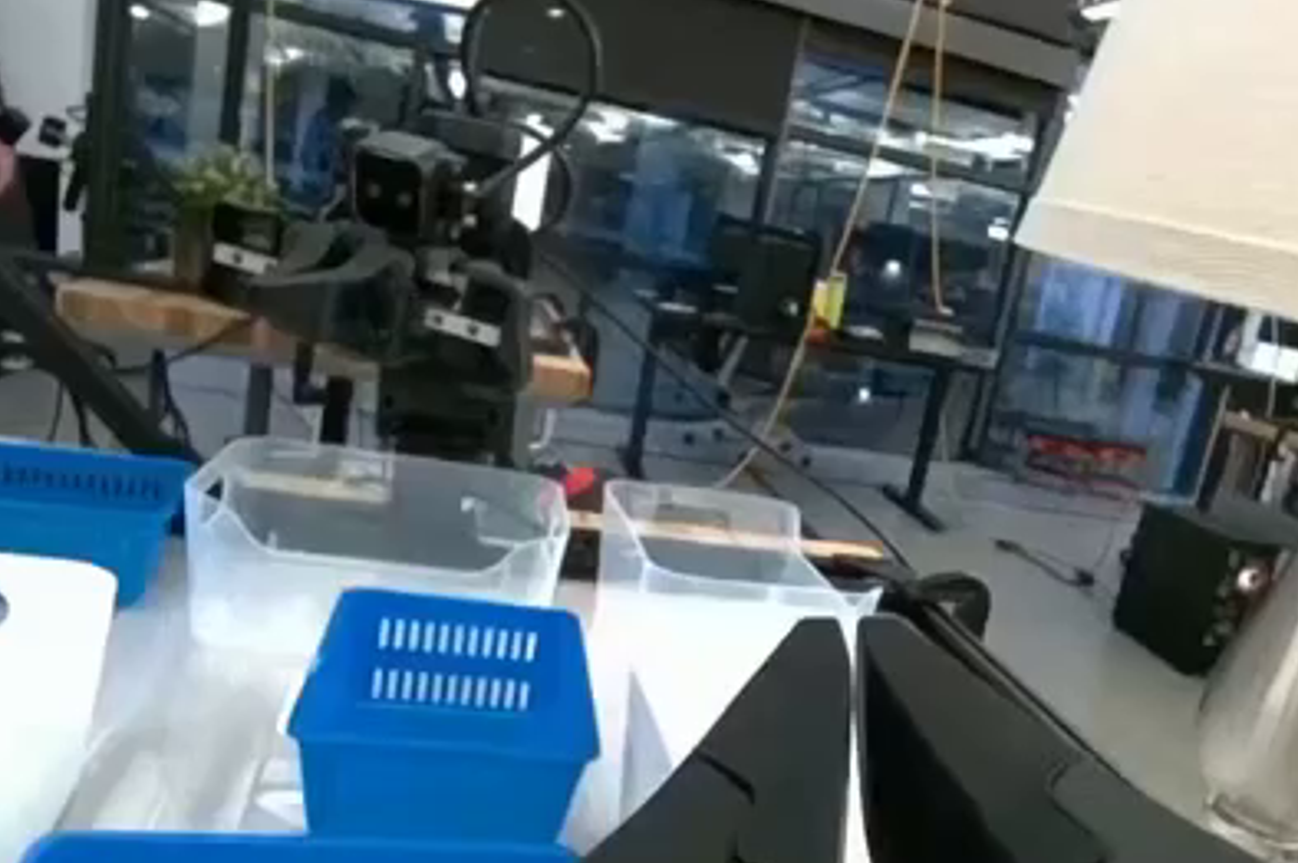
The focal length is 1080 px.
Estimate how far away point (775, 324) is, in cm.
419.8
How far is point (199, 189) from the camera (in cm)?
173.7
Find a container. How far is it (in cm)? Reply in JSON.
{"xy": [321, 518], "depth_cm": 60.6}
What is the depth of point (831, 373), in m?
4.612
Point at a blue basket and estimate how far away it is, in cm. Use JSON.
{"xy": [443, 713], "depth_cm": 51.5}
